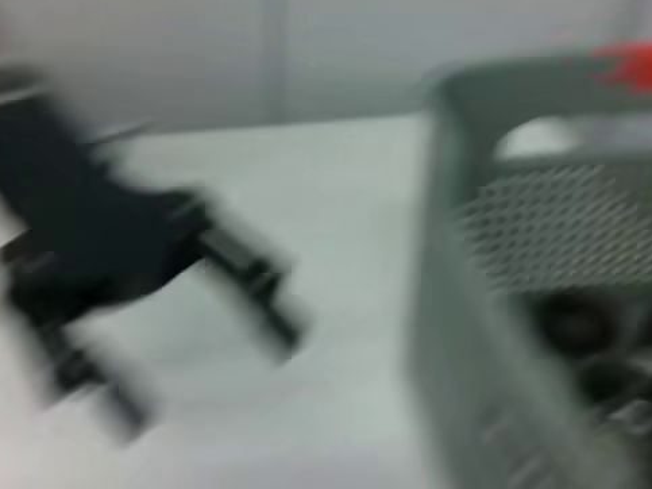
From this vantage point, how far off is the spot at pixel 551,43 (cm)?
That's 80.8 cm.
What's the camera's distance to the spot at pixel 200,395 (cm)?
The spot at pixel 200,395 sits about 47.6 cm away.
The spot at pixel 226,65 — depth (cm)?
Roughly 74.8 cm.
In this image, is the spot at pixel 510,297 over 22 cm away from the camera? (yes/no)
Yes
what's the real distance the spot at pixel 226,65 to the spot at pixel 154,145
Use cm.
It's about 11.4 cm.
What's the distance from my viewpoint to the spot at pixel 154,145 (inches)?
The spot at pixel 154,145 sits about 27.0 in away.
